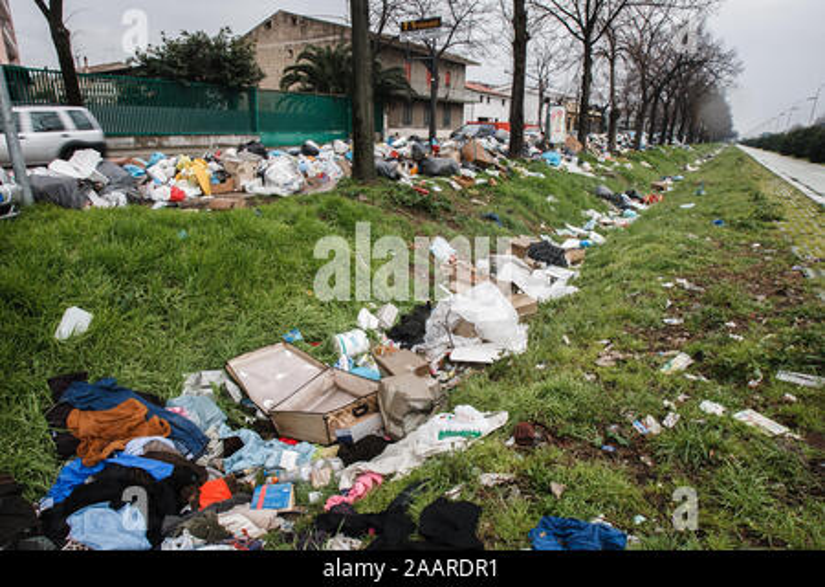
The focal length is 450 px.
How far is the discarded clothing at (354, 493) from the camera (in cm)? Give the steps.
Endpoints: (327, 511), (377, 473)
True size ≈ 35.5 cm
Apparent size = √((377 - 327)² + (511 - 473)²) = 63 px
Depth = focal length × true size / apparent size = 450 × 35.5 / 63 = 253.6 cm
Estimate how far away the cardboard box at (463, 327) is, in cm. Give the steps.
Endpoints: (452, 331), (476, 331)
True size ≈ 23.0 cm
Apparent size = 476 - 452 = 24 px
Depth = focal length × true size / apparent size = 450 × 23.0 / 24 = 431.2 cm
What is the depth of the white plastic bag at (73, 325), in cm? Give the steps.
Endpoints: (76, 306), (59, 340)
True size ≈ 28.1 cm
Apparent size = √((76 - 59)² + (340 - 306)²) = 38 px
Depth = focal length × true size / apparent size = 450 × 28.1 / 38 = 332.8 cm
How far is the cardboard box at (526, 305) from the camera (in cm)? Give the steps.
Endpoints: (512, 303), (538, 303)
True size ≈ 27.9 cm
Apparent size = 538 - 512 = 26 px
Depth = focal length × true size / apparent size = 450 × 27.9 / 26 = 482.9 cm
